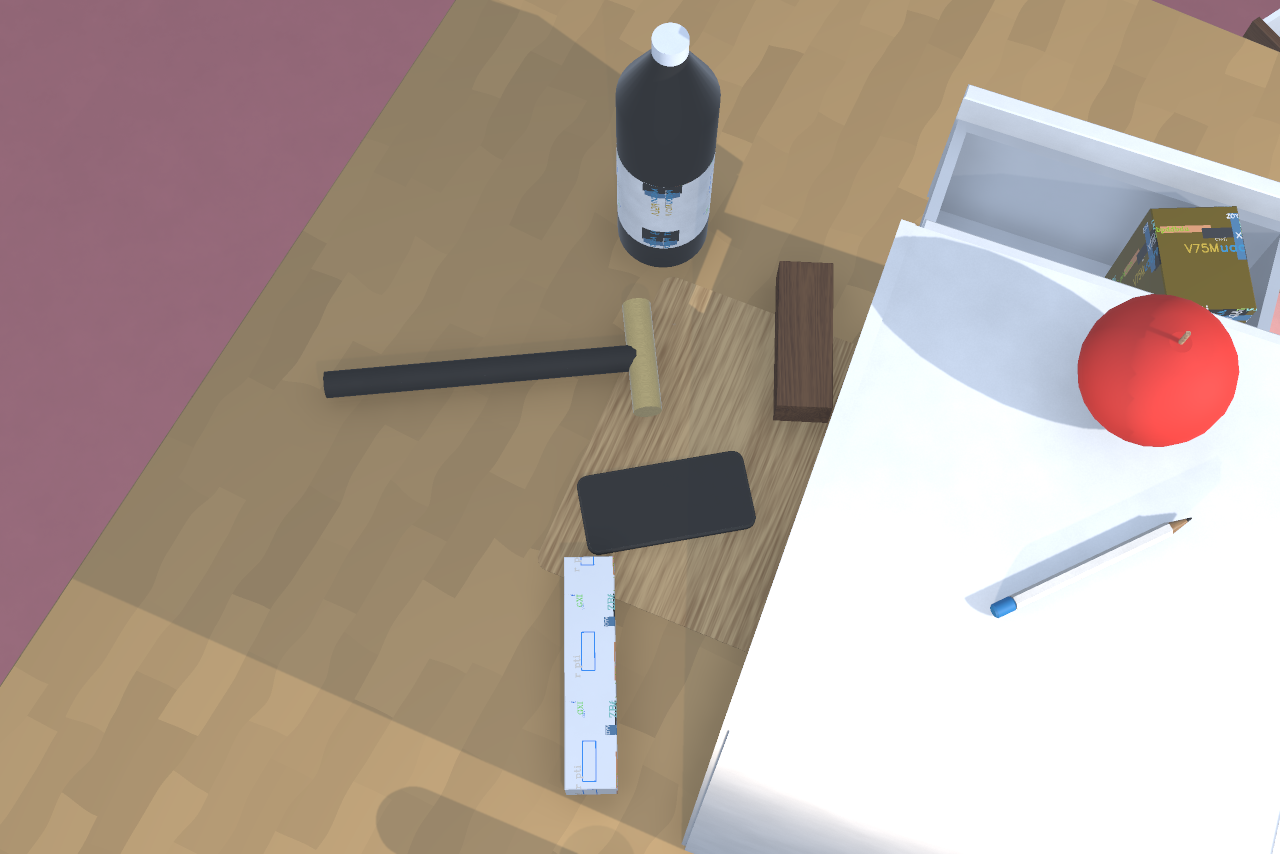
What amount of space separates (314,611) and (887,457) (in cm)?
72.7

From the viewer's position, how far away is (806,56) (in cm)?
154.2

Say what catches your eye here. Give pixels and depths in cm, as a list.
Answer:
- bottle (665, 150): 125.4 cm
- pencil (1086, 568): 72.8 cm

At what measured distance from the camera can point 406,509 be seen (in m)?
1.368

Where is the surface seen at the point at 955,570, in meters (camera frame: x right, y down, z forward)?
(0.154, 0.070, 0.734)

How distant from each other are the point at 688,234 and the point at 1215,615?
30.22 inches

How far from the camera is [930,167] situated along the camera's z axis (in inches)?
58.94

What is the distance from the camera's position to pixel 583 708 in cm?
126.8

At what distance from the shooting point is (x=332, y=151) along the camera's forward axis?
2406 mm

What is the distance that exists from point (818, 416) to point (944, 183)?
400 mm

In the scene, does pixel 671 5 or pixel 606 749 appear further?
pixel 671 5

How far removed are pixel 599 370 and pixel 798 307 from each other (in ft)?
0.637

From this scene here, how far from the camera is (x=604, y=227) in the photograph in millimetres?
1471

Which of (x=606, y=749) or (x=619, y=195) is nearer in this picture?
(x=606, y=749)

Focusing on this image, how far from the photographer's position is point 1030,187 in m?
1.065

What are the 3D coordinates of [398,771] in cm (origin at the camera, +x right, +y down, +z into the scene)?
(-20.7, 29.5, 128.6)

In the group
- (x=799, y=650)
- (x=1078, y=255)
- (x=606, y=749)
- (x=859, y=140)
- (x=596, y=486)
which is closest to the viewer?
(x=799, y=650)

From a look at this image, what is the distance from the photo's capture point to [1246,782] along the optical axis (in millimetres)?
699
